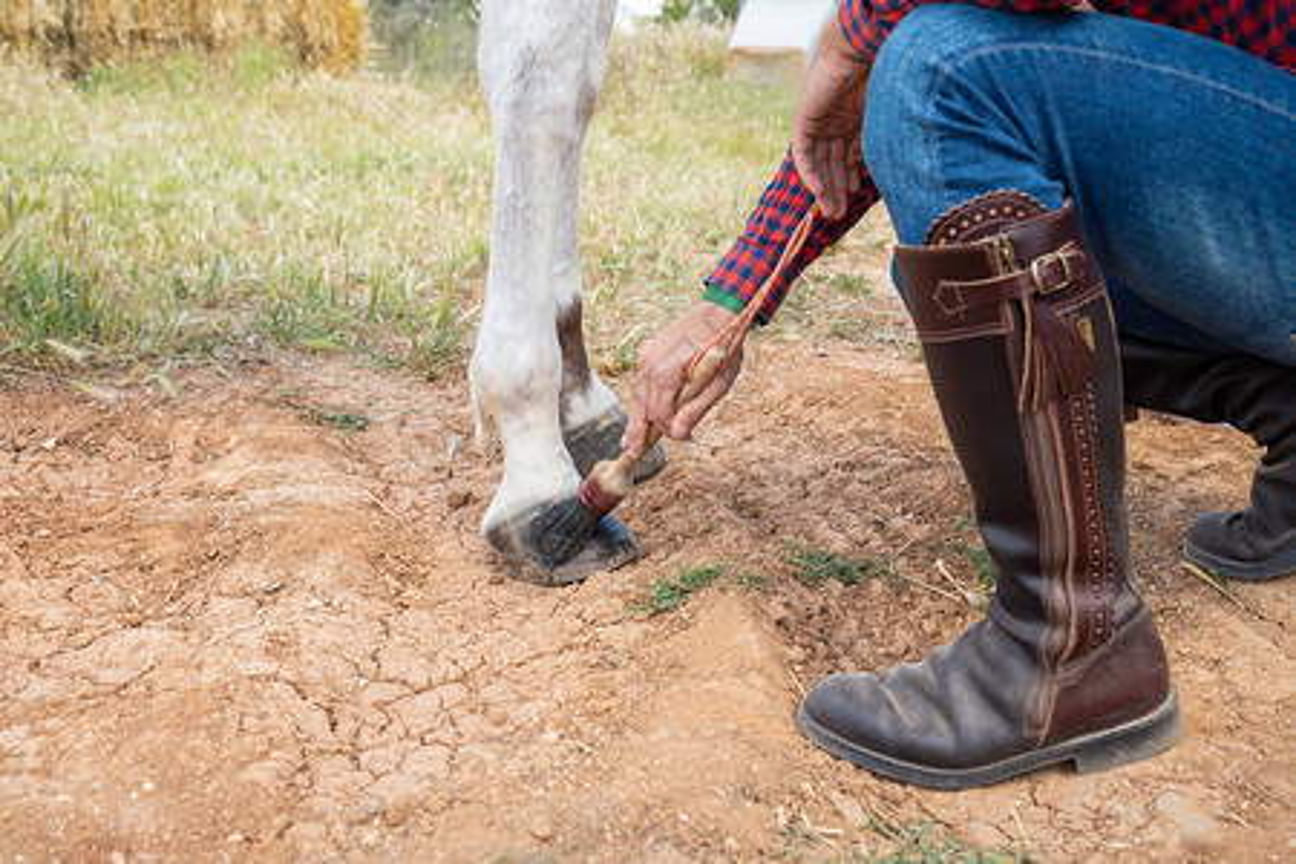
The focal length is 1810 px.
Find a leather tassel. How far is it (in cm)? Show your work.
Position in the image: (1052, 358)
Edges: (1046, 303), (1052, 398)
Span in pixels = √((1052 - 1046)² + (398 - 303)²) = 95 px
True span ≈ 7.2 cm
Depth = focal length · true span / span in pixels = 1810 · 7.2 / 95 = 137.2 cm
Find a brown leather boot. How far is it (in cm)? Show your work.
Position in the image: (1029, 522)
Edges: (1012, 776), (1029, 200)
Span in pixels = √((1029 - 1012)² + (776 - 200)²) = 576 px
True span ≈ 44.9 cm
Depth = focal length · true span / span in pixels = 1810 · 44.9 / 576 = 141.1 cm
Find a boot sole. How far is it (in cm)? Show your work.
Position in the image: (1020, 764)
Edges: (813, 741), (1176, 741)
Span in pixels = 1176 - 813 = 363 px
True span ≈ 29.2 cm
Depth = focal length · true span / span in pixels = 1810 · 29.2 / 363 = 145.6 cm
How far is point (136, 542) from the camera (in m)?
1.77
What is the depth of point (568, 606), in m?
1.71
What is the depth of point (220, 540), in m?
1.78
